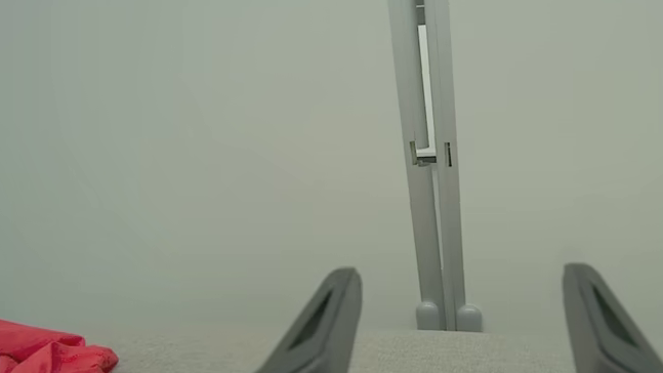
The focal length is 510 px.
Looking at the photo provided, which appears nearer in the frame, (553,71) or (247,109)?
(553,71)

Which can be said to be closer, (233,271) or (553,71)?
(553,71)

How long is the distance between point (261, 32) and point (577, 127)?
46.9 centimetres

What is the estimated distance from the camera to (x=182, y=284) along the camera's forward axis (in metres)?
0.969

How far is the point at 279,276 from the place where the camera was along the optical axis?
892 millimetres

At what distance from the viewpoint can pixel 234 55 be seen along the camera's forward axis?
0.816 meters

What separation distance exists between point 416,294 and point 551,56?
0.415 metres

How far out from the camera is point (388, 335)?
0.494 meters

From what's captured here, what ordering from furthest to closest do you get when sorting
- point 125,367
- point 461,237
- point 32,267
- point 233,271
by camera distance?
point 32,267 > point 233,271 > point 461,237 > point 125,367

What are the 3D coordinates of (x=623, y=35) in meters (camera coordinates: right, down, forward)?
(0.365, -0.195, 0.596)

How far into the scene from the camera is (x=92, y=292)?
105.0 cm

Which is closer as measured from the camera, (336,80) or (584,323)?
(584,323)

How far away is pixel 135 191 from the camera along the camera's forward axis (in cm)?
94.8

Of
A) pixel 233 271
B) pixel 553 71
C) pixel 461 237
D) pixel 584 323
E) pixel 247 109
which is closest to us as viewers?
pixel 584 323

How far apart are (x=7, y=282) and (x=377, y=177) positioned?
0.805 m

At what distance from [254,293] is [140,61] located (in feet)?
1.343

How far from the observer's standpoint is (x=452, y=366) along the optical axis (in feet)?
1.333

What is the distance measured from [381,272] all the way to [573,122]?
377 mm

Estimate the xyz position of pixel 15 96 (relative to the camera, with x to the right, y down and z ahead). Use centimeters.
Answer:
(-51.9, -14.6, 98.3)

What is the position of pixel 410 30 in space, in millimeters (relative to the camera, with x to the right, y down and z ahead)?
(109, -213, 709)

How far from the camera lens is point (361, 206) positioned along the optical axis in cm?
80.2

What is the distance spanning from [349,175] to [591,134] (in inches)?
14.17

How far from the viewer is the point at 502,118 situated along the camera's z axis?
677mm
